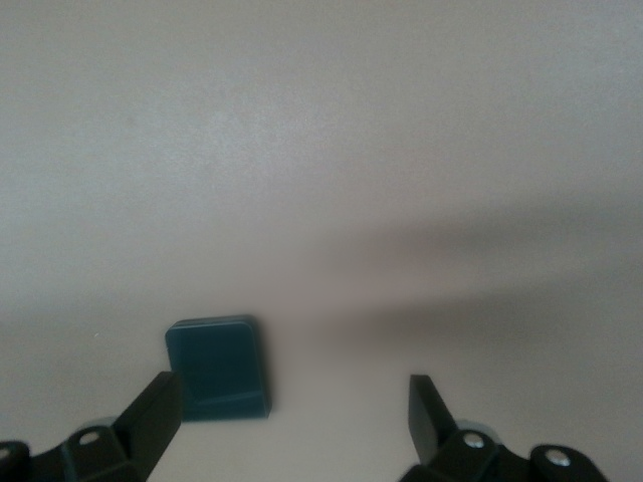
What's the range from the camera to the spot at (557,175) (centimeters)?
27.3 centimetres

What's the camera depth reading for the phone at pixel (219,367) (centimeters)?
30.4 centimetres

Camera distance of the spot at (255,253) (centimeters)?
30.2 centimetres

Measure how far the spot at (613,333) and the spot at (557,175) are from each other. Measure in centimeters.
12.7 centimetres

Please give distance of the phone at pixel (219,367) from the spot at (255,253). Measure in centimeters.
9.4 centimetres

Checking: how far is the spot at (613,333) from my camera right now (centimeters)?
28.7 centimetres

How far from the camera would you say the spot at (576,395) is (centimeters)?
29.7 centimetres

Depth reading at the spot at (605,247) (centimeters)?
27.8 centimetres

